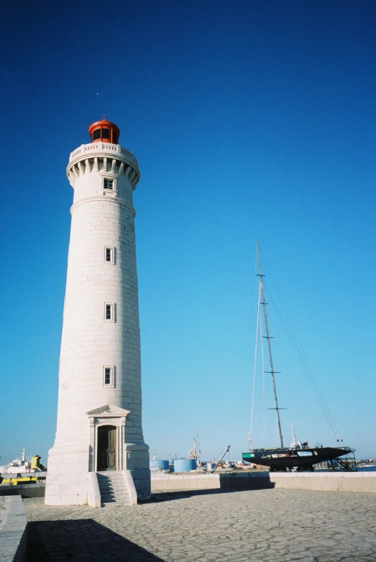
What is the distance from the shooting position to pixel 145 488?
22703mm

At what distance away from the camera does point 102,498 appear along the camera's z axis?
20062 mm

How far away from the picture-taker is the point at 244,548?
29.0 ft

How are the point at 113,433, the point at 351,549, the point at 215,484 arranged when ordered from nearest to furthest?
the point at 351,549, the point at 113,433, the point at 215,484

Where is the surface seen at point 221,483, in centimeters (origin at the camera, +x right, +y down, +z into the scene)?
(210, 1282, 2709)

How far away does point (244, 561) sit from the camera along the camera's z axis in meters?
7.72

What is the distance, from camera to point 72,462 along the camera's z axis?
2170cm

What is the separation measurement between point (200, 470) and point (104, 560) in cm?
5995

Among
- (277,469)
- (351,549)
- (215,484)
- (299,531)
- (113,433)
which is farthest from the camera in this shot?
(277,469)

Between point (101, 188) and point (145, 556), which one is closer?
point (145, 556)

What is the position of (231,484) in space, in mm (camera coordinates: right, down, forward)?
(2756, 12788, 26828)

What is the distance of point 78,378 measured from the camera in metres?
23.4

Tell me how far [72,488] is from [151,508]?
530 cm

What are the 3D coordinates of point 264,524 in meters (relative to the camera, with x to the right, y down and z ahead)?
(2.12, 6.75, 11.86)

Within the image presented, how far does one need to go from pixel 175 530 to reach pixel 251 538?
2.75 m

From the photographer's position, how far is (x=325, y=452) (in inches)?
1291

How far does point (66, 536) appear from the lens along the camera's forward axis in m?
11.7

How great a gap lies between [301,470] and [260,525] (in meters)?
26.3

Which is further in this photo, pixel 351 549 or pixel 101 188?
pixel 101 188

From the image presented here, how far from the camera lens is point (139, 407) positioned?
24.6 m

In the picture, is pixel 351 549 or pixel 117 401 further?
pixel 117 401

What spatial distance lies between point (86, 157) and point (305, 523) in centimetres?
2426

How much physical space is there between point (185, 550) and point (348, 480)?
13152mm
